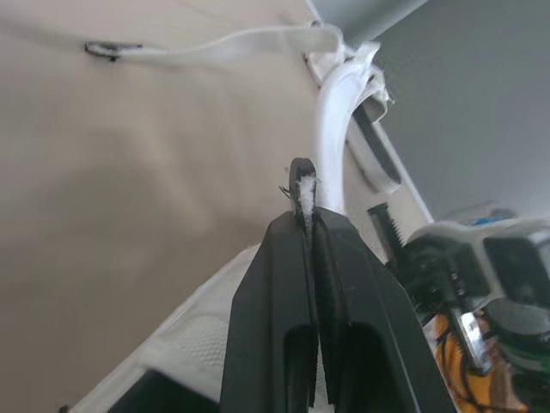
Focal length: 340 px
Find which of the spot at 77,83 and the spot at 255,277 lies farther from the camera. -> The spot at 77,83
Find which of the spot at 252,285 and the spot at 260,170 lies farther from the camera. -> The spot at 260,170
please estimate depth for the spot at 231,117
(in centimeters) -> Around 24.3cm
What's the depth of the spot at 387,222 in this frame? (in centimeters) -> Around 24.1cm
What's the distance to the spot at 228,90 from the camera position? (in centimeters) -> Around 25.8cm
